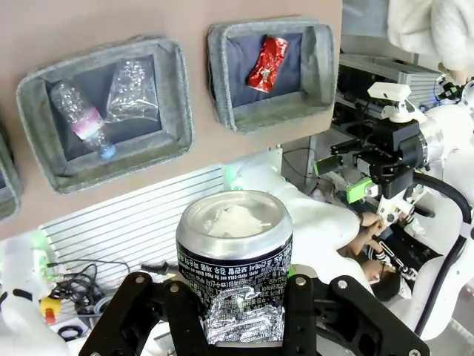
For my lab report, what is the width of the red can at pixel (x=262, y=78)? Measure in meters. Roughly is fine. 0.05 meters
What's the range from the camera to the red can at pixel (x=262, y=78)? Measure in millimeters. 546 millimeters
